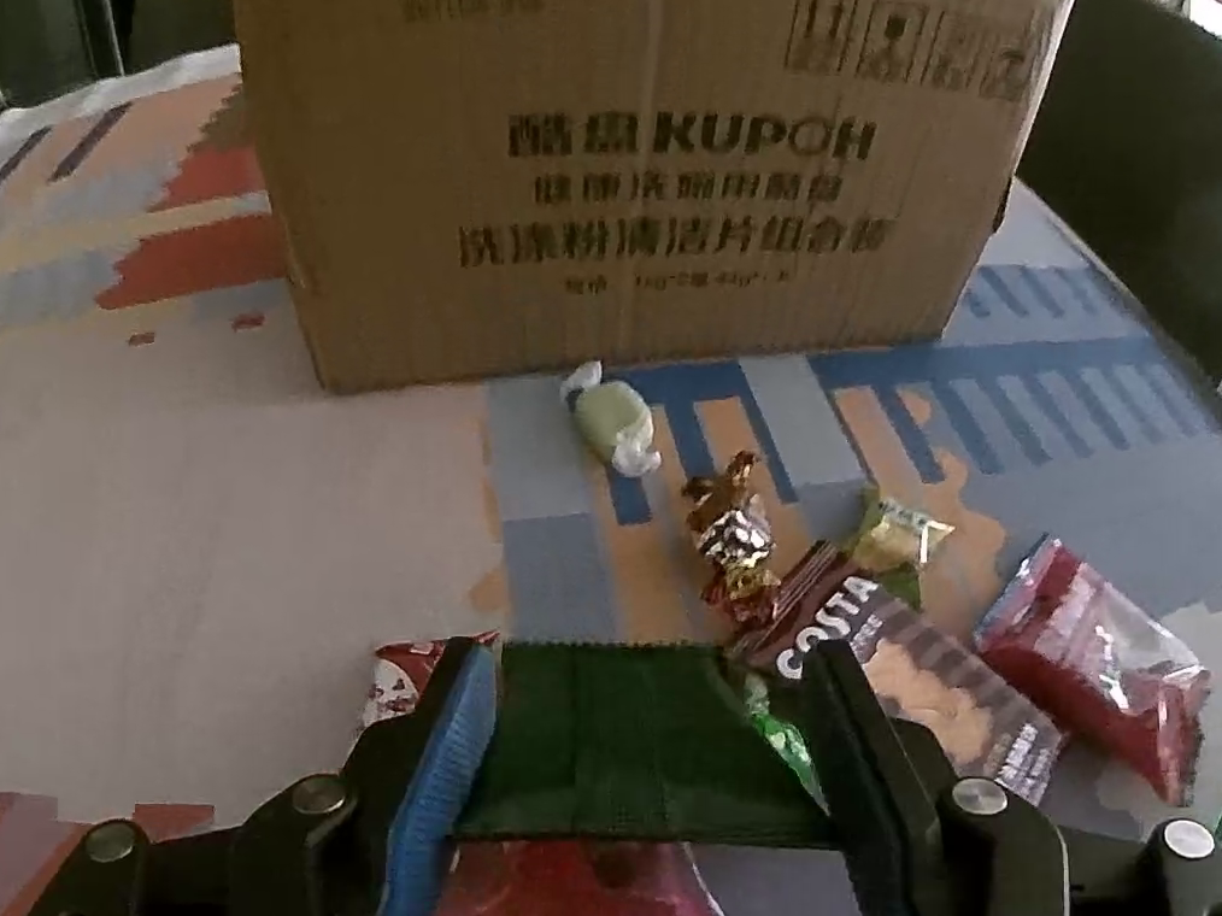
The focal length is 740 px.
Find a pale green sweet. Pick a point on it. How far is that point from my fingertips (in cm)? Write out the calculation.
Where the fingertips would meet: pixel (645, 661), depth ≈ 13.1 cm
Pale green sweet: pixel (615, 421), depth ≈ 22.2 cm
Forward = object depth − fingertip depth = 22.2 − 13.1 = 9.1 cm
Right of the fingertips ≈ -0.9 cm
Down from the fingertips ≈ -4.9 cm
Distance = √(forward² + right² + down²) = √(9.1² + (-0.9)² + (-4.9)²) = 10.4 cm
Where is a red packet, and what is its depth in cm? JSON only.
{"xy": [609, 909], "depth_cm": 9.2}
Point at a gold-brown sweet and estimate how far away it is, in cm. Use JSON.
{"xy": [735, 547], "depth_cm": 18.8}
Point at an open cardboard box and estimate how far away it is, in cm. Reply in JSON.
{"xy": [645, 131], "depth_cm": 18.1}
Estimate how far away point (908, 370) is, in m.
0.264
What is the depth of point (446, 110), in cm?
16.4
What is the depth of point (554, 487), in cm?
21.7
